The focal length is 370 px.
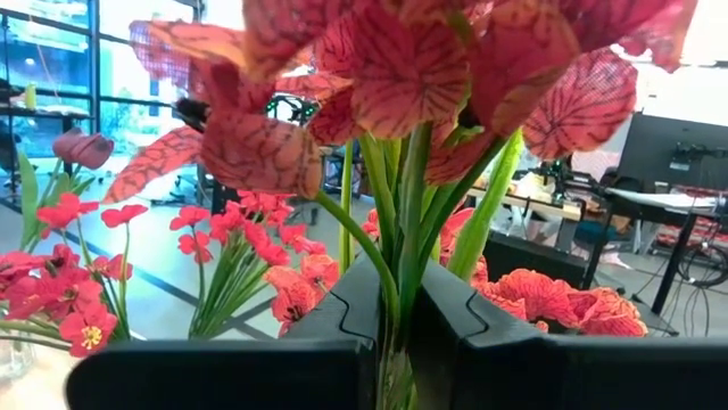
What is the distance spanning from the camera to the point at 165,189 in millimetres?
4136

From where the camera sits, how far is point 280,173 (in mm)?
73

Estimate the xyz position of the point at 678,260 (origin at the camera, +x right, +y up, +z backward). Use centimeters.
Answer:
(224.8, -41.9, -258.1)

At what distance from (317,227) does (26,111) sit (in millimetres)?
2952

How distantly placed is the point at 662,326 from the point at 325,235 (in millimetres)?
2799

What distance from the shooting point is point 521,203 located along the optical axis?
2518 mm

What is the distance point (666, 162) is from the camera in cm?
244.6

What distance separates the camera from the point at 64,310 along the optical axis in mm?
269

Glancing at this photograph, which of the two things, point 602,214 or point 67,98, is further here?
point 67,98

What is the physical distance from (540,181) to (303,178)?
3310 millimetres

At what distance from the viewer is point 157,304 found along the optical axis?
7.021ft

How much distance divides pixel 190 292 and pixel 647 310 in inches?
129.33

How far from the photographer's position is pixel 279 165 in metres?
0.072

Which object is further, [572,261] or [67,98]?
[67,98]

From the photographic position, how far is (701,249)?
8.679 ft

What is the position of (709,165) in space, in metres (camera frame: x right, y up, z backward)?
(2.272, 0.230, -2.380)

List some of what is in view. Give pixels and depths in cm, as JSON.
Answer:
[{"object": "orange flower", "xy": [397, 68], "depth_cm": 6.8}]

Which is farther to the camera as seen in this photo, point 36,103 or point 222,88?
point 36,103
